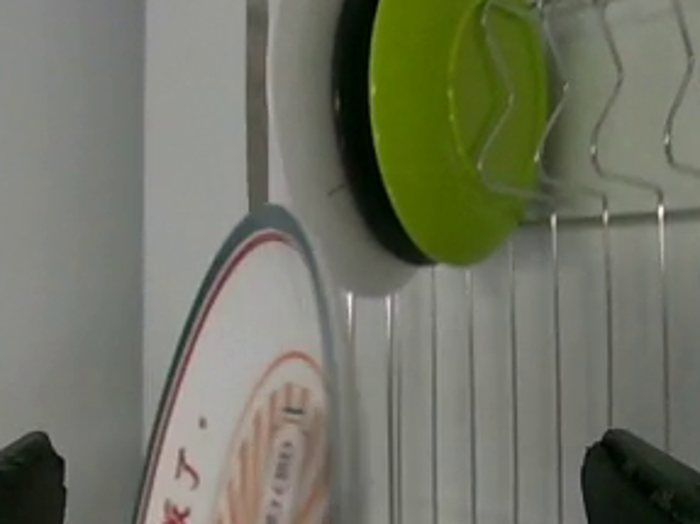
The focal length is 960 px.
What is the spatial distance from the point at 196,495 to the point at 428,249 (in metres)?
0.182

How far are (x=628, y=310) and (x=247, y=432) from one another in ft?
0.896

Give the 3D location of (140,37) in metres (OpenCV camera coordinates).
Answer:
(-0.217, -0.229, 0.980)

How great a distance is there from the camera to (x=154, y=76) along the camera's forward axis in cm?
85.9

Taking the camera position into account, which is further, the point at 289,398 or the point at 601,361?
the point at 601,361

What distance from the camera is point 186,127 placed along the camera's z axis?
80.8cm

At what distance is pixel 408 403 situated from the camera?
1.872 feet

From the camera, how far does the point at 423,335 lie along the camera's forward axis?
561 mm

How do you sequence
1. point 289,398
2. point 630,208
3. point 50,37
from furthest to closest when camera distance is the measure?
point 50,37, point 630,208, point 289,398

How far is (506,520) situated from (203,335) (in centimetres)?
31.0

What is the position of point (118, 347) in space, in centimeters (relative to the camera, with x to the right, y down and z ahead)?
(-24.1, 8.8, 97.6)

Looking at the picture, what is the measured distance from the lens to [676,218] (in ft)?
1.397

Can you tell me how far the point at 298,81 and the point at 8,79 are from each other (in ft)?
2.030

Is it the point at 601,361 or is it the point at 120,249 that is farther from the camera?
the point at 120,249

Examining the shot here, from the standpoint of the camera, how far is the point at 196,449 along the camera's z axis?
24.1cm

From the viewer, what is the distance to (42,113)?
0.926m

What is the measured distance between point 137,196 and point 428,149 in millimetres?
656

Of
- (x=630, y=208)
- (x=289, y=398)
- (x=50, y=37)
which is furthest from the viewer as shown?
(x=50, y=37)

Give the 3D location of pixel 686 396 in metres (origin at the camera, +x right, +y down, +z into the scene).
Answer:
(0.147, 0.059, 0.421)

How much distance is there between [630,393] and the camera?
444 mm

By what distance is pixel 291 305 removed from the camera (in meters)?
0.205

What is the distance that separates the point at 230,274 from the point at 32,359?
2.484ft
